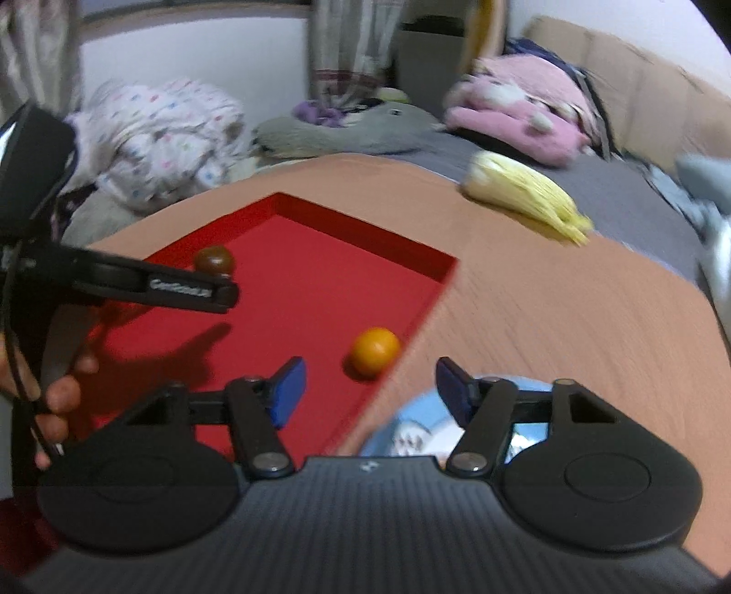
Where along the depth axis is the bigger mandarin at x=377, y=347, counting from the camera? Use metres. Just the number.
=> 0.233
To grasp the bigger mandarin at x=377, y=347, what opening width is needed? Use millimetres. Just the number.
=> 38
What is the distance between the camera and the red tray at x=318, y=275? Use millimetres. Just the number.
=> 334
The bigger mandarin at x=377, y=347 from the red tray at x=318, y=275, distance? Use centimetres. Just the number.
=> 12.6
